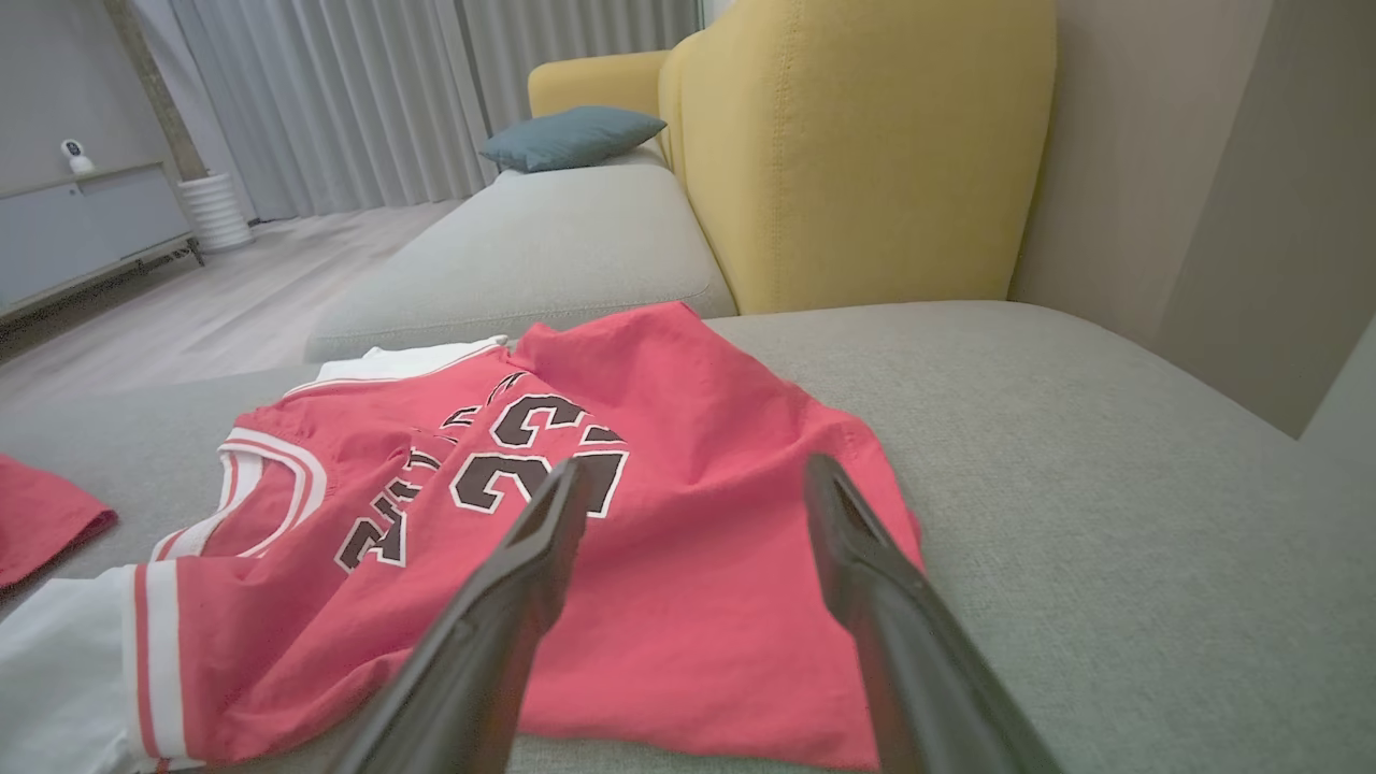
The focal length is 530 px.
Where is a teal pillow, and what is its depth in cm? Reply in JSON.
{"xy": [575, 138], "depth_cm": 156.8}
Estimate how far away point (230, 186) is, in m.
2.749
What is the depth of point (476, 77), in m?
3.138
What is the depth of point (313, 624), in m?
0.201
